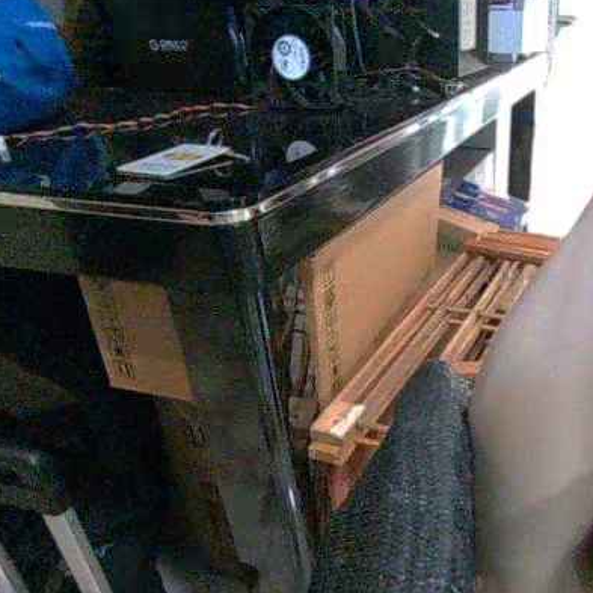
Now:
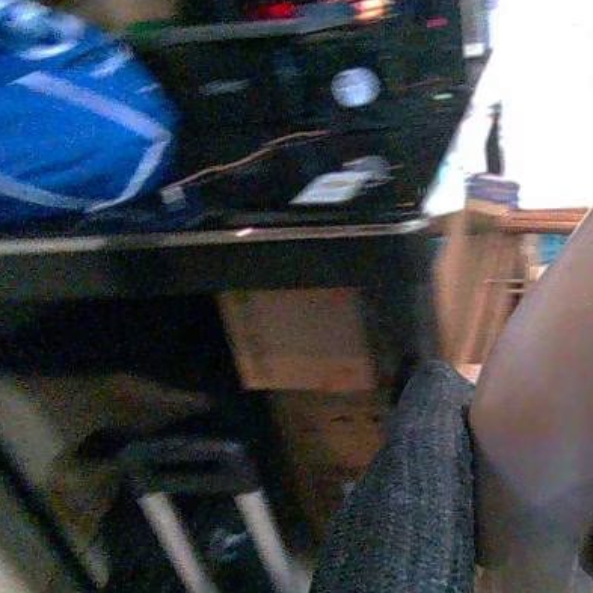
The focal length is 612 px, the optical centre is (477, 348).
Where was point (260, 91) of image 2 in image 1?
[192, 52]
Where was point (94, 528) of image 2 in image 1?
out of view
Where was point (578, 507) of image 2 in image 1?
on the gripper
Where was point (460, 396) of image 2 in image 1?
on the gripper
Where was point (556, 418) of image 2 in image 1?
moved
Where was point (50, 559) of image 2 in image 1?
out of view
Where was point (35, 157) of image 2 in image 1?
out of view
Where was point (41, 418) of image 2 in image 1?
out of view
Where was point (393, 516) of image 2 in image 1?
on the gripper
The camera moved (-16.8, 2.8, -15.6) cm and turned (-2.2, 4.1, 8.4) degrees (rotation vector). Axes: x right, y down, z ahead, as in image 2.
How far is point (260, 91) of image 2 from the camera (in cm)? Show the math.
Same point in image 1: (192, 52)
Lens distortion: small
Corrected for the turn = (192, 52) rotated by (2.2, -4.1, -8.4) degrees = (86, 61)
Disparity in x = 86 - 260 = -174 px
Pixels from centre = 86 - 477 = -391 px
Depth = (focal length * move right - pixels from centre * move ahead) / disparity = (612 * (-16.8) - (-391) * (-15.6)) / (-174) = (-10281.6 - 6099.6) / (-174) = -16381.2 / (-174) = 94.1 cm
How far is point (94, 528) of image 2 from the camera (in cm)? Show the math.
Same point in image 1: out of view, so can't triangulate
Depth by eye ≈ 100.0 cm
